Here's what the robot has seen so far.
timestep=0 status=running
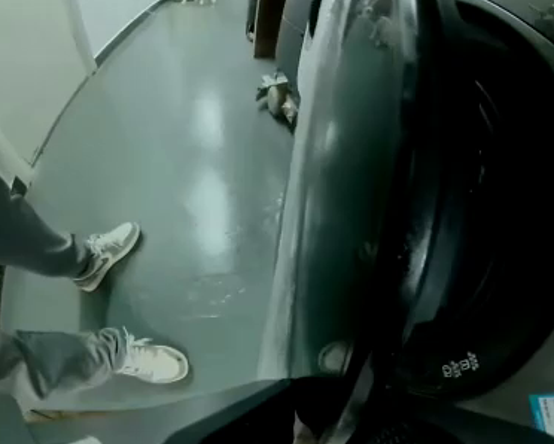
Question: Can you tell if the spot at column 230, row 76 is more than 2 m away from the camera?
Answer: No.

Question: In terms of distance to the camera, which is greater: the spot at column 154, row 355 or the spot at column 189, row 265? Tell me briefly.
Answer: That would be the spot at column 189, row 265.

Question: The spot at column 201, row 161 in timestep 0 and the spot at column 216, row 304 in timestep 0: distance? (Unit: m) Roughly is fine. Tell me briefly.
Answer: Close to 0.59 m.

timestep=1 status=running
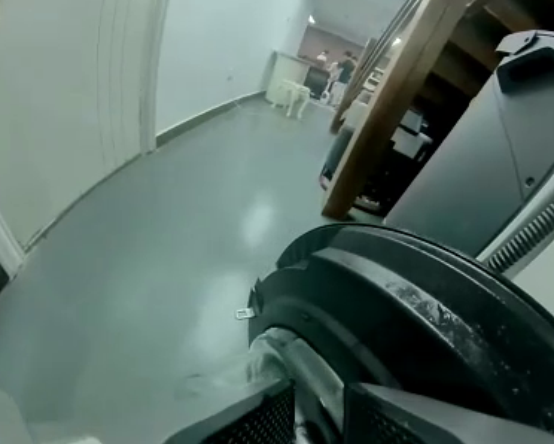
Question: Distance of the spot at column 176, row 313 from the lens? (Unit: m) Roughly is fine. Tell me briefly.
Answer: Approximately 0.70 m.

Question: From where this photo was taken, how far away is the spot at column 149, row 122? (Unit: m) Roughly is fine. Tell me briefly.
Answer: Estimated at 1.33 m.

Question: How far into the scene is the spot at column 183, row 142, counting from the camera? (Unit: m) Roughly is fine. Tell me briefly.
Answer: 1.67 m or so.

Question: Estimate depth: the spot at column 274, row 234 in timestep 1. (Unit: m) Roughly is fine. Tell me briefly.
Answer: 1.12 m.

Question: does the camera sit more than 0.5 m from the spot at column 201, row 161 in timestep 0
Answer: Yes.

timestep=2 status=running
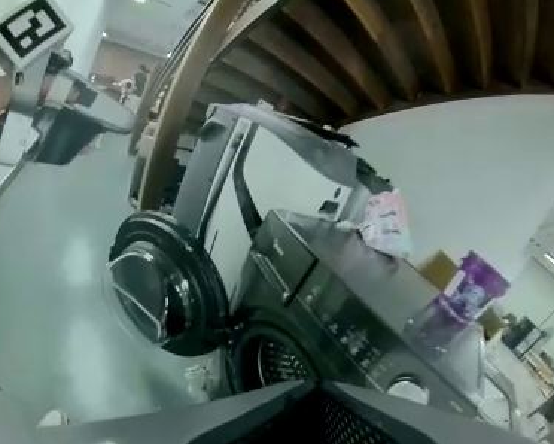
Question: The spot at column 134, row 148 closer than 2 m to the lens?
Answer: No.

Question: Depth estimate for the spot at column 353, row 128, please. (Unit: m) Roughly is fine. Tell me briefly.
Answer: That's 1.98 m.

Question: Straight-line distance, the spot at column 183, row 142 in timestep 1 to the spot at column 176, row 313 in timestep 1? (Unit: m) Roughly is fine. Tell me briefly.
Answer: roughly 1.35 m

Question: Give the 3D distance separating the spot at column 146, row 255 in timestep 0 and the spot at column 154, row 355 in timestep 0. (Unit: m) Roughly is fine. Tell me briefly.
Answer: Roughly 0.32 m in a straight line.

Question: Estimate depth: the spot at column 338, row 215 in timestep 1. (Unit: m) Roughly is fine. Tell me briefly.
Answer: The depth is 1.32 m.

